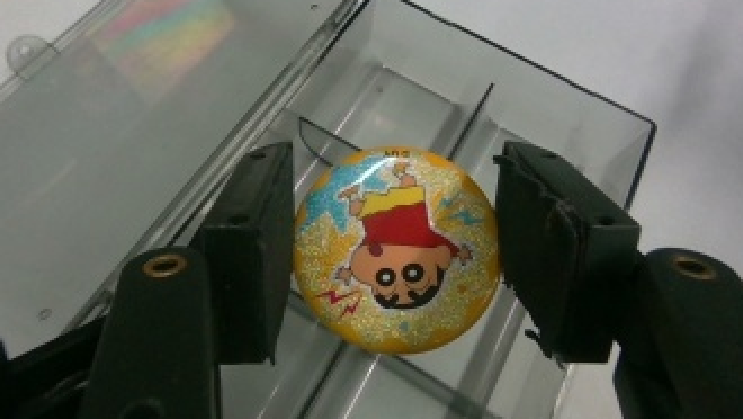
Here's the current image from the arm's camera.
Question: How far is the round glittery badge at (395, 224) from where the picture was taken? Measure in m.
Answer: 0.091

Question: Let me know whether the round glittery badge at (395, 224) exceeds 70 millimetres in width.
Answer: No.

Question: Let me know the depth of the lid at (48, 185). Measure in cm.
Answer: 20.1

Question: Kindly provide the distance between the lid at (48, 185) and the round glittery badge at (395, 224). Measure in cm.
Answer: 17.3

